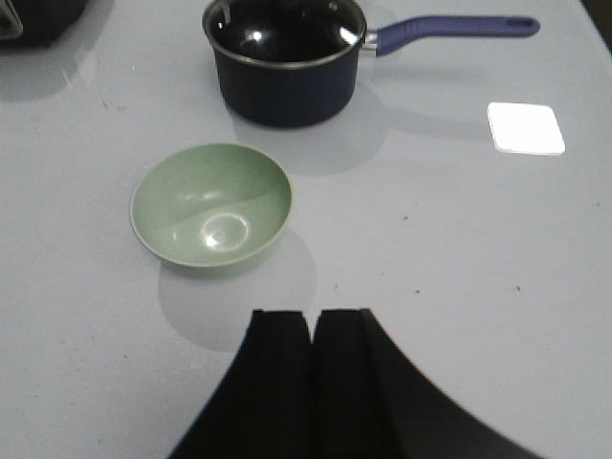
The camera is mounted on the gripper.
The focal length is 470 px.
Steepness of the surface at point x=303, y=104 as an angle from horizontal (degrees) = 87
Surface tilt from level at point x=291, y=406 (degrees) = 42
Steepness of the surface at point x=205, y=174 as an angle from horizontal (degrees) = 80
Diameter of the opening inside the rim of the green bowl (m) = 0.132
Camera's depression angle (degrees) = 54
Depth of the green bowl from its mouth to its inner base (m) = 0.052
